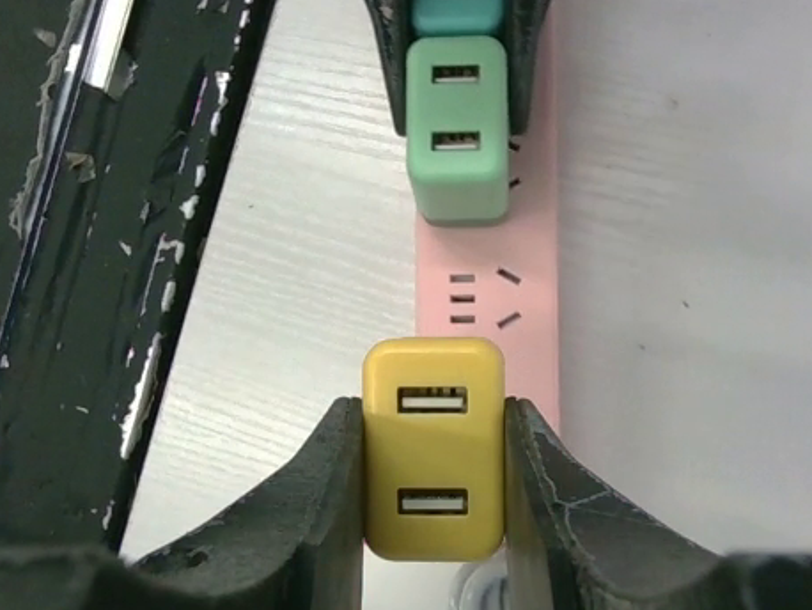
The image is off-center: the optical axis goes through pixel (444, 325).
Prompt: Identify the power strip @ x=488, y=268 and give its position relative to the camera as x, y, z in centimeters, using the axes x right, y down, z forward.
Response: (1.4, -1.8, 23.9)

